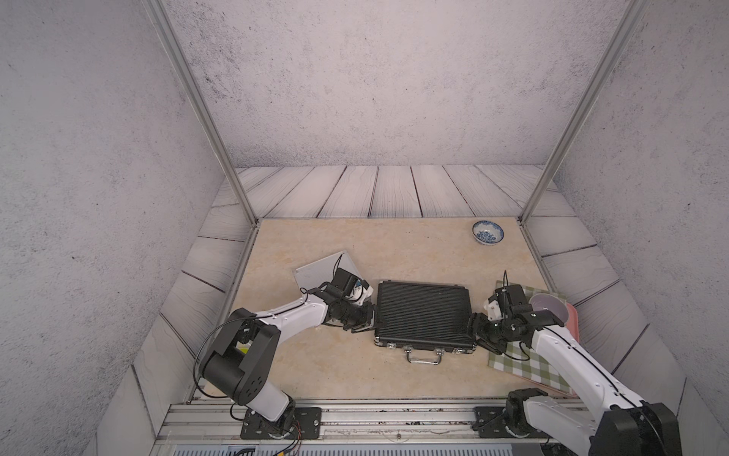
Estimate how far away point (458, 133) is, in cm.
98.5
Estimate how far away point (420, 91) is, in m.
0.88
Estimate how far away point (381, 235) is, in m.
1.19
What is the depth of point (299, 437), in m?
0.72
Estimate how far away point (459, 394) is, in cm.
79.2
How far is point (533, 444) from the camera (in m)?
0.72
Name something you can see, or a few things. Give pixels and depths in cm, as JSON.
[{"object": "aluminium base rail", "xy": [306, 425], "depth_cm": 74.0}, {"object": "blue white porcelain bowl", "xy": [489, 233], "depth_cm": 115.7}]
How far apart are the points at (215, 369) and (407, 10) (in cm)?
90.0
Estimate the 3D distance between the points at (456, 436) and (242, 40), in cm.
118.7
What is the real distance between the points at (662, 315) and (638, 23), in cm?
72.2
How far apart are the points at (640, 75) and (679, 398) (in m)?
0.77
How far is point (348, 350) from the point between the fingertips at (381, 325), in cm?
13.0
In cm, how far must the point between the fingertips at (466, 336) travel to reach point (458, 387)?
14.1
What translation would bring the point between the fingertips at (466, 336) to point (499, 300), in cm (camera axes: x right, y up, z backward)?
3.8, 13.3, 12.8
